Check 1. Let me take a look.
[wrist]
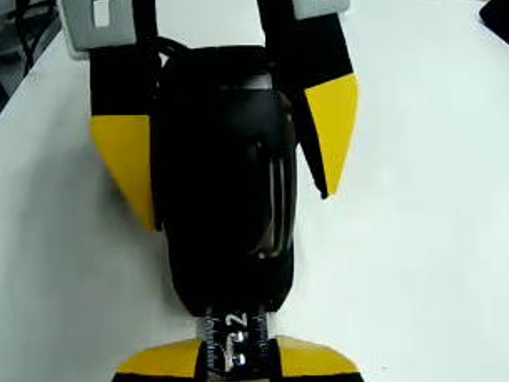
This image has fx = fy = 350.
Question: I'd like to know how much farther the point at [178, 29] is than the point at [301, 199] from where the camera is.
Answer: 137 mm.

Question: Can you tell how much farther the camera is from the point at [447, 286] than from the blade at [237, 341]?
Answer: 28 mm.

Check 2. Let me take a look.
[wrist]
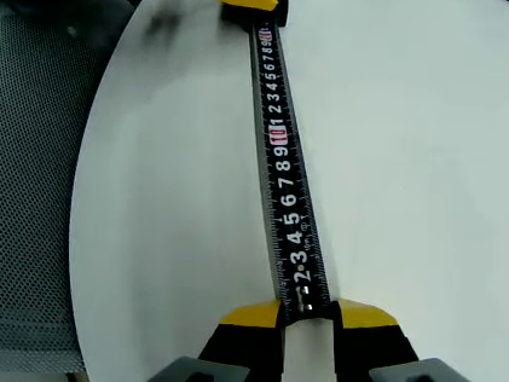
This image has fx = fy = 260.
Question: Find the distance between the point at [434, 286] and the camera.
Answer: 111 mm.

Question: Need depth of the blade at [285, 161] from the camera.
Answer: 139 mm.

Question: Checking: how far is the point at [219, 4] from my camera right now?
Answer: 228 mm.

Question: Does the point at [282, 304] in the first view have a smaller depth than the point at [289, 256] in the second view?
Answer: No.

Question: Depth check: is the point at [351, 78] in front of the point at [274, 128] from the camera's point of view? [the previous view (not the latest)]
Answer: No.

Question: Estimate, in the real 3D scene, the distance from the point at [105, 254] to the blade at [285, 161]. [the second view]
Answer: 141 mm.

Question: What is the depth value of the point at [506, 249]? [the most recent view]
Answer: 102 mm.

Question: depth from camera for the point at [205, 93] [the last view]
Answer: 183 mm.

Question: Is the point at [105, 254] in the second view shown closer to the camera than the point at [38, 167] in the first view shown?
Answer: Yes.

